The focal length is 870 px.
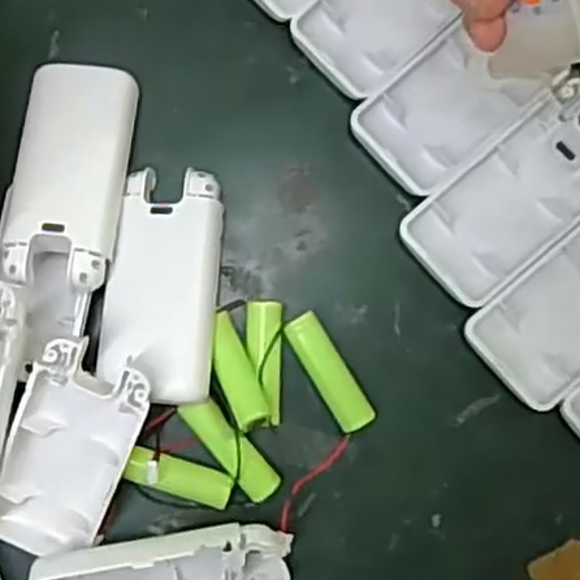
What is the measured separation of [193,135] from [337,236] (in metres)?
0.074

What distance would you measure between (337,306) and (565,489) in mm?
114

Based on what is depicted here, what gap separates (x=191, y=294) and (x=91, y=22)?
12.8 cm

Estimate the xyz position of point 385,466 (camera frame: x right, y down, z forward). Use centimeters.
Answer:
(3.6, 7.0, 36.1)

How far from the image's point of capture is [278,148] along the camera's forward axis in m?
0.369

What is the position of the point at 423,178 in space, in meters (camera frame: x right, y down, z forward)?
(0.051, -0.045, 0.358)

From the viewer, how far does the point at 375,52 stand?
1.199 ft

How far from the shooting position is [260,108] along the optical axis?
369 millimetres

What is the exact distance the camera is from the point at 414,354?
1.191ft

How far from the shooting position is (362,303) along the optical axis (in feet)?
1.187

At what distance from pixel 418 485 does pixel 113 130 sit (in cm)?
18.9

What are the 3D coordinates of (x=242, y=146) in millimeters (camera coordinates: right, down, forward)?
(-21, -61, 368)

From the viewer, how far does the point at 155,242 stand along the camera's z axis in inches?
13.41

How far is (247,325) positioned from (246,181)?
0.062m

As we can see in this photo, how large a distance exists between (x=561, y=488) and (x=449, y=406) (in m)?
0.053

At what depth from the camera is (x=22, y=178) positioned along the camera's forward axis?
33.9 cm

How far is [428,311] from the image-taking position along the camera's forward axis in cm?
36.4

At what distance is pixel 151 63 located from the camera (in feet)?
1.196
